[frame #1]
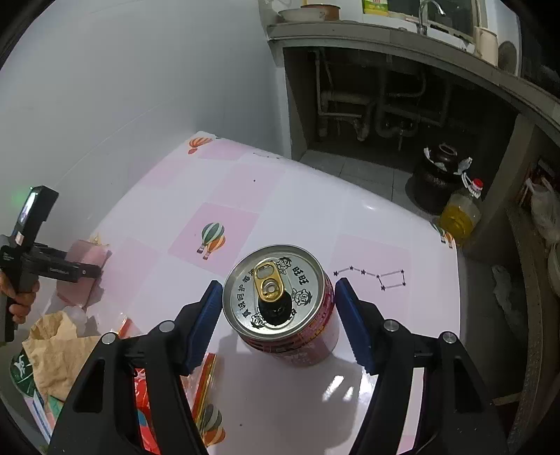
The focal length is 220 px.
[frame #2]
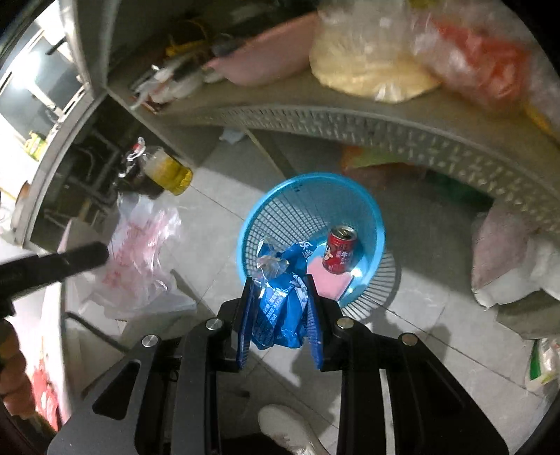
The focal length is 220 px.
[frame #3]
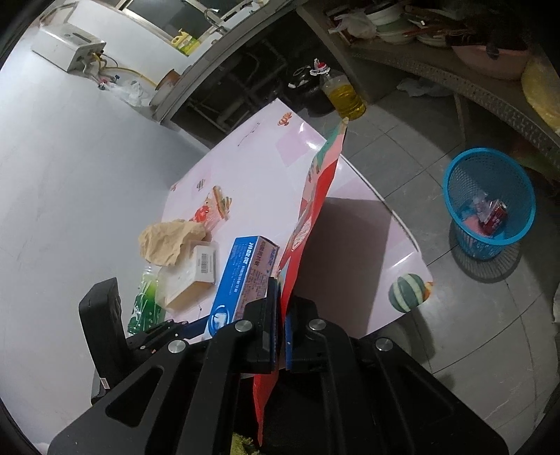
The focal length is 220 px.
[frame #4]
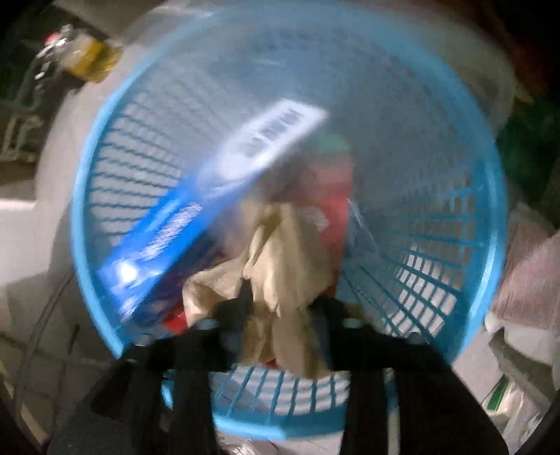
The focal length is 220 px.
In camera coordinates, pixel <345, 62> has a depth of 8.7 cm.
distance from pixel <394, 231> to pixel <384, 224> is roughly 0.8 cm
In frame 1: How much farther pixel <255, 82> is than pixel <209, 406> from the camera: 54.1 cm.
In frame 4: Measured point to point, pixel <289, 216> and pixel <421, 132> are 8.7 cm apart.
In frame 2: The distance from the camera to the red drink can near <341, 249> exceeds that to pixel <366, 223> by 6.1 cm.
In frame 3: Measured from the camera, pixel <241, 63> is 108.7 cm away.
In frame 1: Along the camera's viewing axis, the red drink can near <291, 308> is 9.6 cm out.
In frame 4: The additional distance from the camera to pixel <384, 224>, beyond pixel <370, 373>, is 7.2 cm.
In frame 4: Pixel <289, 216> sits 10.6 cm from the camera.
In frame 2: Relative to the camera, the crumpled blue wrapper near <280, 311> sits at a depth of 10.0 cm.
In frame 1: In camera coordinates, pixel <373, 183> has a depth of 102.2 cm.
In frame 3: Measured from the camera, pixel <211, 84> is 104.8 cm away.
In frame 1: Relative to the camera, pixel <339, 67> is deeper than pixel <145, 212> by 63.4 cm.
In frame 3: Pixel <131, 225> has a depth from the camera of 62.0 cm.
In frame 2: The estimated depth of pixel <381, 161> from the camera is 41.8 cm.
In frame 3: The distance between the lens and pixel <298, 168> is 29.6 cm.
